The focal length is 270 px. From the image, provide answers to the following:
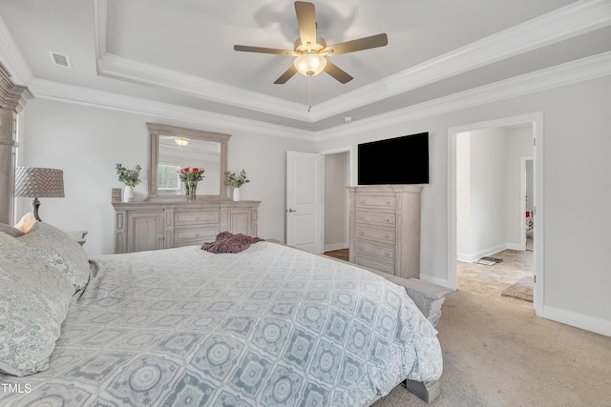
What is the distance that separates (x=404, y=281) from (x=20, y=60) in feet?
12.9

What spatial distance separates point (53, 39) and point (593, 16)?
424 cm

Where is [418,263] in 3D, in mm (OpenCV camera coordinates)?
(1613, 858, 3885)

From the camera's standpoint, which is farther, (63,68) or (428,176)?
(428,176)

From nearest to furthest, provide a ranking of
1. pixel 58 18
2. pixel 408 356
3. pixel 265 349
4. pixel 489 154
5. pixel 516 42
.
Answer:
1. pixel 265 349
2. pixel 408 356
3. pixel 58 18
4. pixel 516 42
5. pixel 489 154

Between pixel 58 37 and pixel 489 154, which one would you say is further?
pixel 489 154

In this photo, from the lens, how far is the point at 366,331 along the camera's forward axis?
1.36 m

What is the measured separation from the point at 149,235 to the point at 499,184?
6.66m

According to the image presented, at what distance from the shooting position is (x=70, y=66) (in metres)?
2.76

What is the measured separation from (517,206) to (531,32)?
189 inches

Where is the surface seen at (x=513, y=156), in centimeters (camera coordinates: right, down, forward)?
(459, -103, 602)

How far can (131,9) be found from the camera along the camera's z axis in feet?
7.13

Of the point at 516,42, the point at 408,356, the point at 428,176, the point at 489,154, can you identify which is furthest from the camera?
the point at 489,154

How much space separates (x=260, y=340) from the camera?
1065 mm

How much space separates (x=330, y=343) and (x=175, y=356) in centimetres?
66

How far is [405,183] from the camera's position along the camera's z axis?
13.3ft

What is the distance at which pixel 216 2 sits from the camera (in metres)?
2.11

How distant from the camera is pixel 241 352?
1008mm

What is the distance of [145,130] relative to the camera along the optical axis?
3812mm

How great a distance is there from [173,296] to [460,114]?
12.4ft

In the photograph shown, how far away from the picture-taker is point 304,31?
2043 mm

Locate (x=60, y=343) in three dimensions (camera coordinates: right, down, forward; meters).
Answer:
(-0.81, 0.47, 0.90)

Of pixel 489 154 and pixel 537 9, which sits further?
pixel 489 154
